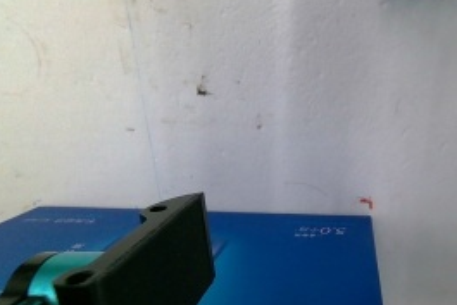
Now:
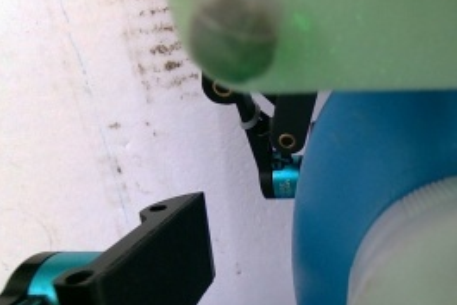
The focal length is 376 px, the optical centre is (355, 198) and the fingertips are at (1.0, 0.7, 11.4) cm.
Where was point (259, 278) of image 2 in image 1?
[282, 136]
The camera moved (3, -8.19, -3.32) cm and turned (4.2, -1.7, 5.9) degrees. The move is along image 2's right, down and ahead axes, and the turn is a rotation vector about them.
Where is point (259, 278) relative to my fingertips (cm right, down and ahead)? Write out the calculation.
Same point in image 1: (282, 136)
Lens distortion: small
Without the rotation = (282, 136) rotated by (-4.2, 1.7, -5.9) degrees = (290, 171)
Disparity in y = 171 - 278 = -107 px
Pixels from centre = 171 - 198 = -27 px
Depth = (focal length × move down - pixels from centre × move ahead) / disparity = (376 × (-8.19) - (-27) × (-3.32)) / (-107) = (-3079.44 - 89.64) / (-107) = -3169.08 / (-107) = 29.6 cm
Right of the camera = (x - centre x) × depth / focal length = (259 - 355) × 29.6 / 376 = -7.6 cm
Down from the camera = (y - centre y) × depth / focal length = (278 - 198) × 29.6 / 376 = 6.3 cm
Offset = (right, down, depth) - fingertips = (-7.6, 6.3, 29.6) - (1.0, 0.7, 11.4) = (-8.6, 5.6, 18.2) cm
Between the fingers? no
